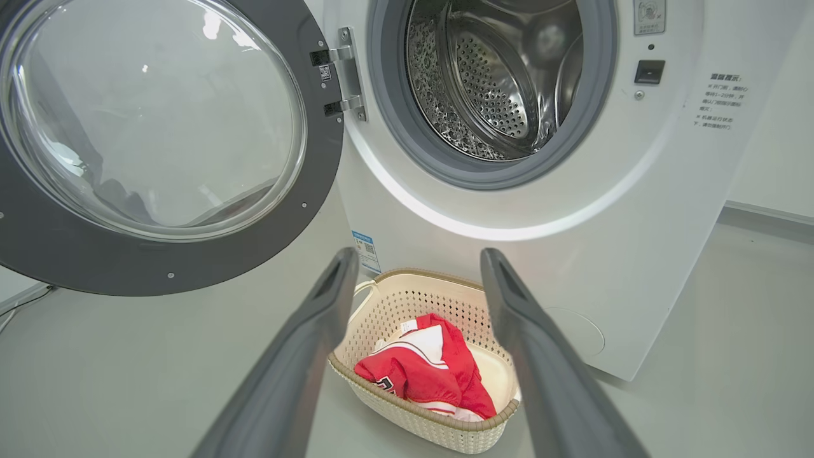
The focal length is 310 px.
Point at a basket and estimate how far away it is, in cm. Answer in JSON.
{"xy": [411, 293], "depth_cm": 58.1}
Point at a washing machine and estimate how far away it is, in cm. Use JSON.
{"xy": [530, 126], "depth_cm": 73.0}
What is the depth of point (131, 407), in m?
0.554
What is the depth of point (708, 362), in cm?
50.3
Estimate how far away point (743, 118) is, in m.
0.244
